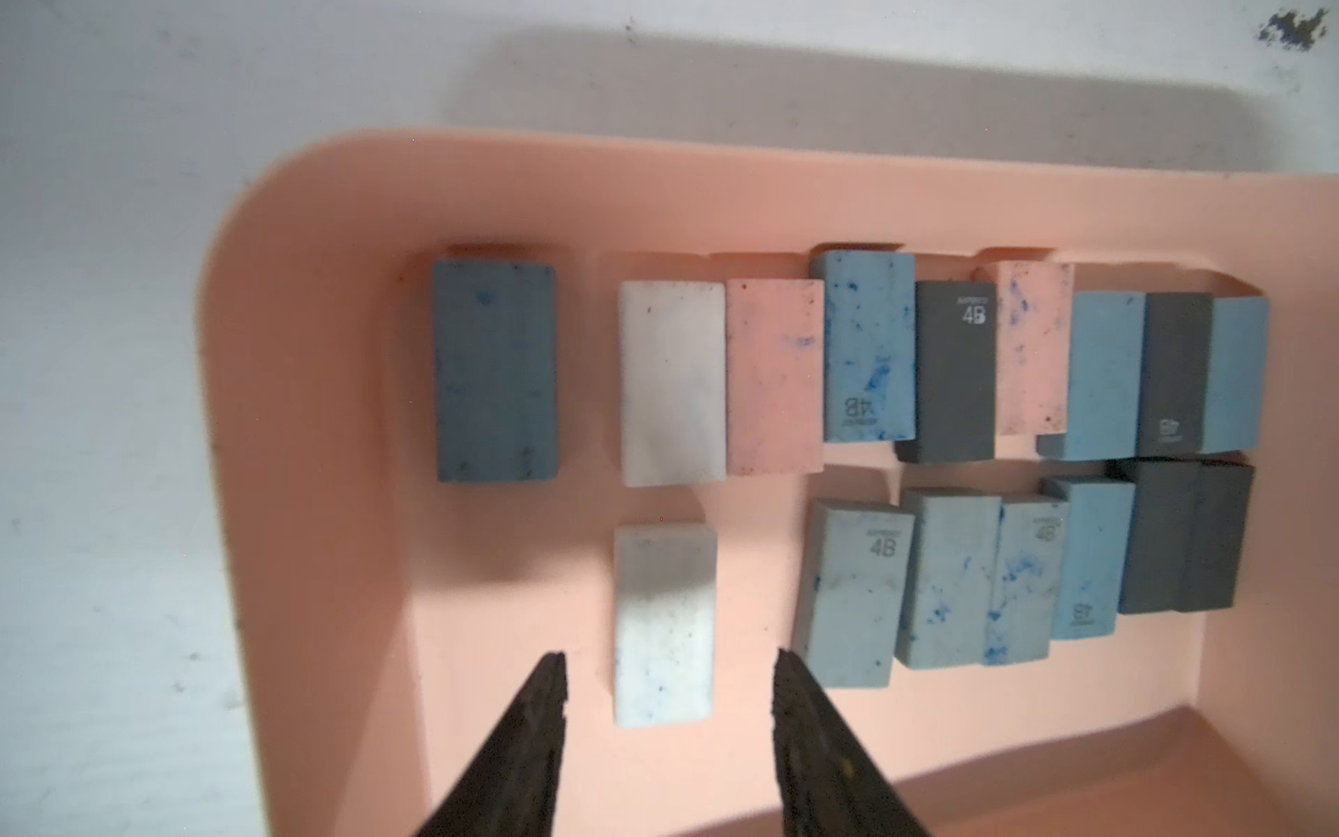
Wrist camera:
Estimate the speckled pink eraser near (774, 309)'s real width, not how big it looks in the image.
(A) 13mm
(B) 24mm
(B) 24mm
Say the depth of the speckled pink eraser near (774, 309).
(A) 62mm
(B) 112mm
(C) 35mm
(B) 112mm
